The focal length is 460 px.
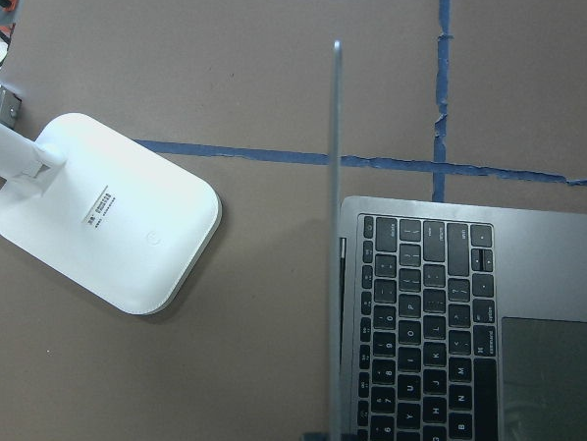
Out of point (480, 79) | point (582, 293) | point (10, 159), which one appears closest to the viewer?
point (10, 159)

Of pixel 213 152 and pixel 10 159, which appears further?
pixel 213 152

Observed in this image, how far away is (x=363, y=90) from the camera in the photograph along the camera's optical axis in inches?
15.79

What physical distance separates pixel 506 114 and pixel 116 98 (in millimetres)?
344

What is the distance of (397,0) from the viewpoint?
1.374 feet

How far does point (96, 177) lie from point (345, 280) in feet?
0.718

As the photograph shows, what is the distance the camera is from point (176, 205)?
0.369m

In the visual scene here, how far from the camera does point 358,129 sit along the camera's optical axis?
39.3 centimetres

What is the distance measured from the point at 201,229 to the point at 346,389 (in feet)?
0.545

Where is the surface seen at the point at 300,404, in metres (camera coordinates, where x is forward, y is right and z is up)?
(0.346, 0.006, -0.139)

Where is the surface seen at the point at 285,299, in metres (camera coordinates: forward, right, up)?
(0.364, -0.007, -0.063)

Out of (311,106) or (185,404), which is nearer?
(185,404)

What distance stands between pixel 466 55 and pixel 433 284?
0.678ft

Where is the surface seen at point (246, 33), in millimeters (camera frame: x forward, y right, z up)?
(421, -43, 172)

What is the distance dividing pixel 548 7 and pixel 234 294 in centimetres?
37.7

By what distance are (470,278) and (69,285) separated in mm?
323

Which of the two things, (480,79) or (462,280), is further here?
(480,79)

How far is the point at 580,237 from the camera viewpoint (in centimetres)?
35.8

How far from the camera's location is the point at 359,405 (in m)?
0.338

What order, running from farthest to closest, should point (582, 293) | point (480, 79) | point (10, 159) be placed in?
point (480, 79) → point (582, 293) → point (10, 159)

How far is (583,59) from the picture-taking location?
39.5cm

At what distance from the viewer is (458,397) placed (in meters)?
0.336

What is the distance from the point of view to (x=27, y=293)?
0.377m
